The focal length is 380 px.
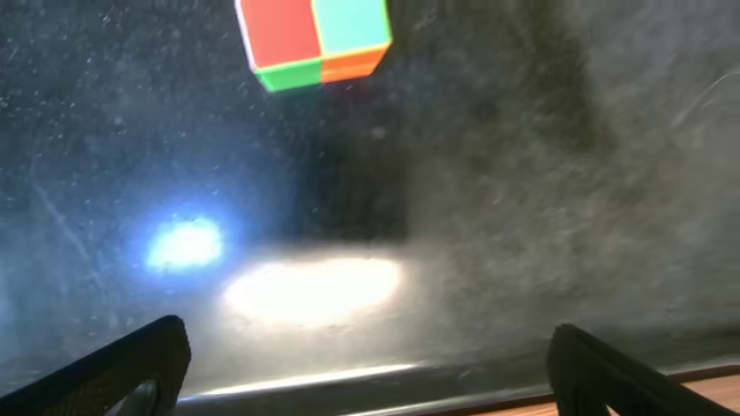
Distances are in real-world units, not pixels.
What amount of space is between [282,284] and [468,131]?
122 mm

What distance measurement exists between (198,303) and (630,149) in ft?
0.782

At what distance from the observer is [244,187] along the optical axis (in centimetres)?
18.3

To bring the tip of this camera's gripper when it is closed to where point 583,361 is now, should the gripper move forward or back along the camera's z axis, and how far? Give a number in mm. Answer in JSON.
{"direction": "back", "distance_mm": 18}

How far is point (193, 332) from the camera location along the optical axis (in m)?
0.189

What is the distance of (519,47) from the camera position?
187mm

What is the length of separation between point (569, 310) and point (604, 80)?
124mm

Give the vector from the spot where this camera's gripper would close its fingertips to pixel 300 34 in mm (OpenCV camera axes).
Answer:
(-24, -91, 30)

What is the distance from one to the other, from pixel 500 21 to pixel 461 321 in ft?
0.507

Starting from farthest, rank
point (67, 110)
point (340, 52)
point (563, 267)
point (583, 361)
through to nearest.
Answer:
point (563, 267)
point (67, 110)
point (340, 52)
point (583, 361)

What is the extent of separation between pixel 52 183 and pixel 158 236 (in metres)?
0.052

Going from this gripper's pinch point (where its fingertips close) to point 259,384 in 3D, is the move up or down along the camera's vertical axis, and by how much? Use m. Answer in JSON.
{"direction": "down", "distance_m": 0.059}

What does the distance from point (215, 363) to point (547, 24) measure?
0.784ft

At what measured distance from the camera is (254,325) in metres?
0.192

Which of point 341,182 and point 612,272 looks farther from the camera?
point 612,272

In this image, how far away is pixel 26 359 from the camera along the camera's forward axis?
7.21 inches

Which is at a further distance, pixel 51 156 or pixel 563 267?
pixel 563 267

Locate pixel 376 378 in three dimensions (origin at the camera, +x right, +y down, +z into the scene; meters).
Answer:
(0.004, 0.089, 0.202)

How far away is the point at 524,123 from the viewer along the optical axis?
0.193 metres

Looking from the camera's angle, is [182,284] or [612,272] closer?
[182,284]

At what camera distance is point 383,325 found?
19.9 cm

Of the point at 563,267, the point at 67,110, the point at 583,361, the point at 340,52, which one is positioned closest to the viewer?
the point at 583,361

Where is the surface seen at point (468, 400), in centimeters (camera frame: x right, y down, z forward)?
(5.5, 10.4, 20.7)

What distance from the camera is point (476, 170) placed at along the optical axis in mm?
193

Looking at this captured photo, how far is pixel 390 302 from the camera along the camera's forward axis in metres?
0.198

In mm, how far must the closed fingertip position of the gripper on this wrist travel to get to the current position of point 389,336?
107

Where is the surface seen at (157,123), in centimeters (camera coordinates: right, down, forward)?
(-9.8, -4.1, 17.5)
